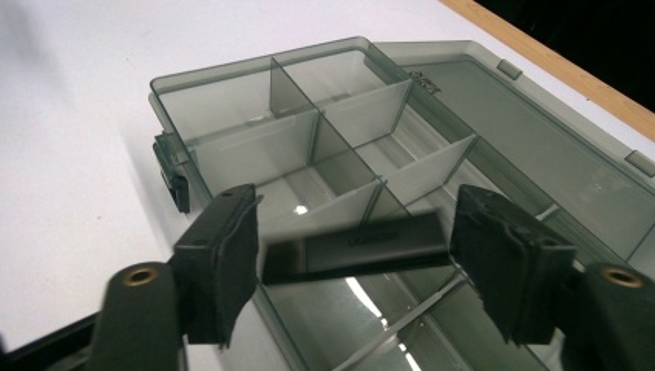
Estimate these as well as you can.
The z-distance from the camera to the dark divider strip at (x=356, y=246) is eight centimetres.
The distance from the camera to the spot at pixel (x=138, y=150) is eighteen centimetres.
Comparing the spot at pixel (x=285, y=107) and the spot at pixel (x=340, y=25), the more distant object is the spot at pixel (x=340, y=25).
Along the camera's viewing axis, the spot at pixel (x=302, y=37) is twenty-eight centimetres out.
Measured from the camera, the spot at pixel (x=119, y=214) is sixteen centimetres away.
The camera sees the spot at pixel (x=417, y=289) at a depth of fifteen centimetres.
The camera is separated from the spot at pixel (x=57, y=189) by sixteen centimetres.
